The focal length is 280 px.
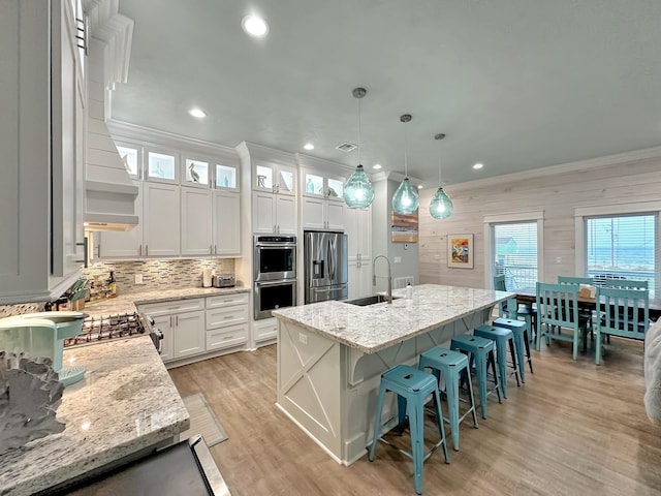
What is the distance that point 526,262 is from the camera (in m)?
5.37

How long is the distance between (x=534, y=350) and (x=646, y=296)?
4.54 ft

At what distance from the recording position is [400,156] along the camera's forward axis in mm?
4312

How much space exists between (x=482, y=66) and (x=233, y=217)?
10.9 feet

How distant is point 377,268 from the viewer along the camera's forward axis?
5562mm

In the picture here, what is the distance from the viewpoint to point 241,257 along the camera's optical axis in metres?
4.09

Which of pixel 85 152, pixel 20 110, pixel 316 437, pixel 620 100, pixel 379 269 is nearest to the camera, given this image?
pixel 20 110

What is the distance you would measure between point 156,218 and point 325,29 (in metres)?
2.85

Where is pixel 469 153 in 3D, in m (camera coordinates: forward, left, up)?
(4.20, -2.09, 1.42)

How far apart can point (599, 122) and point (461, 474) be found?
3870 mm

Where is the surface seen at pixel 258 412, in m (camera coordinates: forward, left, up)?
(2.48, 0.64, -1.47)

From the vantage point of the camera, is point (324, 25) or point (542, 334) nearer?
point (324, 25)

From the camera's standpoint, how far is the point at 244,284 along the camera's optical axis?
3.99 meters

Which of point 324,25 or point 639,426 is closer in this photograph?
point 324,25

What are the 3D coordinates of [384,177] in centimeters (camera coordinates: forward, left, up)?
(520, -101, 132)

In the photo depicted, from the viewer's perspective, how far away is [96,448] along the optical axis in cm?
82

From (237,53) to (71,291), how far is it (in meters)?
2.36

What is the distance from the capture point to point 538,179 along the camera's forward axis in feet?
16.7

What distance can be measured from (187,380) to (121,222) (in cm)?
214

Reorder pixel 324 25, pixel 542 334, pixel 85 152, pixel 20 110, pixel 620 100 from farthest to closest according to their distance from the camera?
pixel 542 334, pixel 620 100, pixel 324 25, pixel 85 152, pixel 20 110

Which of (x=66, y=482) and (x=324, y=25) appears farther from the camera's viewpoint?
(x=324, y=25)

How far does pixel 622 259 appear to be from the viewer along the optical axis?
14.3 feet

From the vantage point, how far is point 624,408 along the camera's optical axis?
249cm
